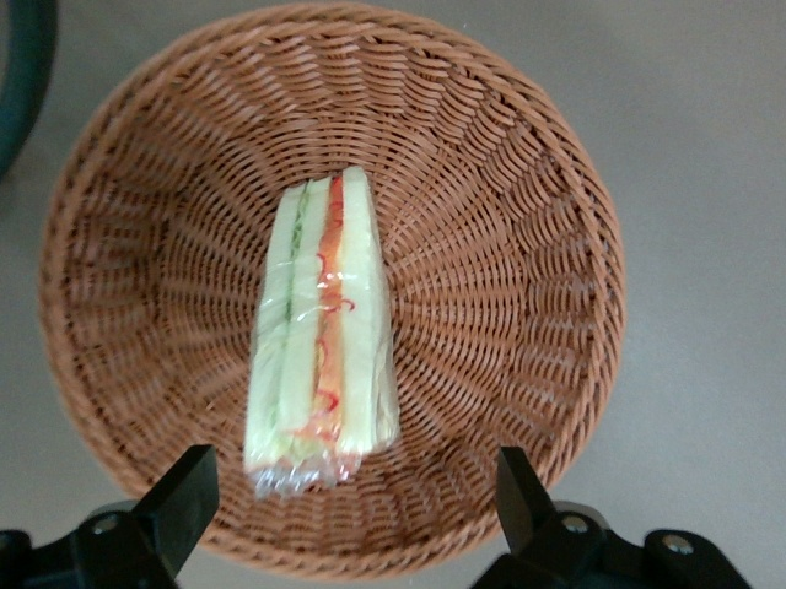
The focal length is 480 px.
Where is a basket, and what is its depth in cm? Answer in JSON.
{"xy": [516, 282], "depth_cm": 27.4}
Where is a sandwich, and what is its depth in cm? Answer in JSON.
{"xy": [323, 331], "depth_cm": 19.0}
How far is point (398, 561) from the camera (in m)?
0.253
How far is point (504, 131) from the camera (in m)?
0.237
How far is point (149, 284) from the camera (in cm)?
27.5
